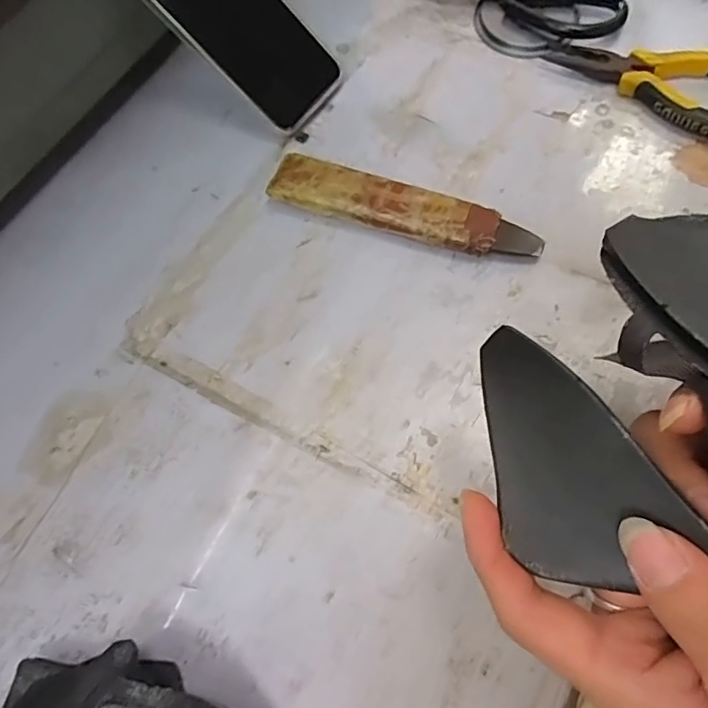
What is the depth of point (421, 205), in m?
0.348
